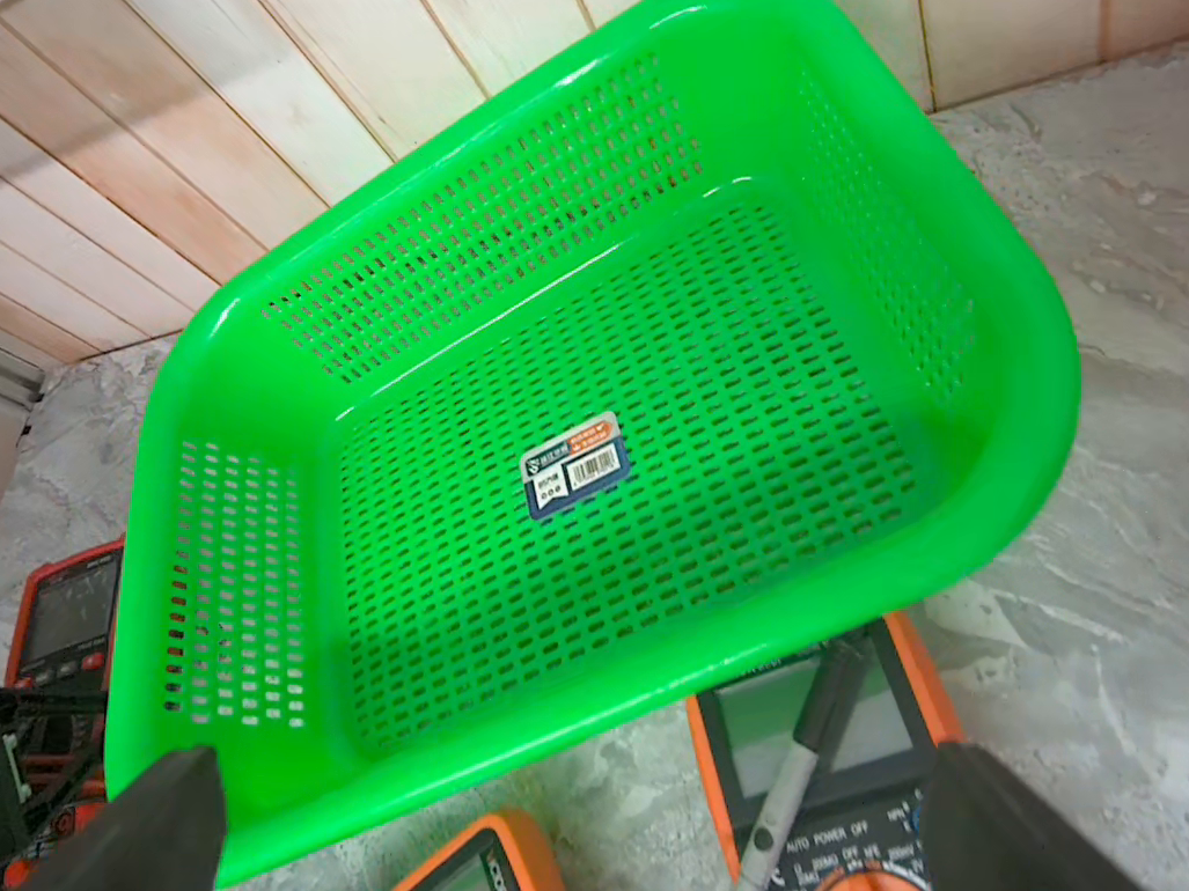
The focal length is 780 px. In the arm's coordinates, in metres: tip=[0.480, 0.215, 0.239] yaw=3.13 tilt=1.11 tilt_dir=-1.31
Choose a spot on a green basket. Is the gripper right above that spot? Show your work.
Green basket: pixel (1052, 390)
Going straight down, the gripper lands at: (871, 859)
Offset right in the picture ≈ 0.078 m
Offset up in the picture ≈ 0.099 m
Picture right, in the arm's axes = (cos(yaw), sin(yaw)) = (cos(3.13), sin(3.13)) = (-1.000, 0.012)
Picture up, in the arm's axes = (-sin(yaw), cos(yaw)) = (-0.012, -1.000)
Move = offset right × picture right + offset up × picture up = 0.078 × (-1.000, 0.012) + 0.099 × (-0.012, -1.000) = (-0.079, -0.098) m
Target = tip + move = (0.480, 0.215) + (-0.079, -0.098) = (0.401, 0.117) m
Length of the move = √((-0.079)² + (-0.098)²) = 0.126 m
Lined up (within 0.02 m)? 0.126 ≥ 0.02, so no
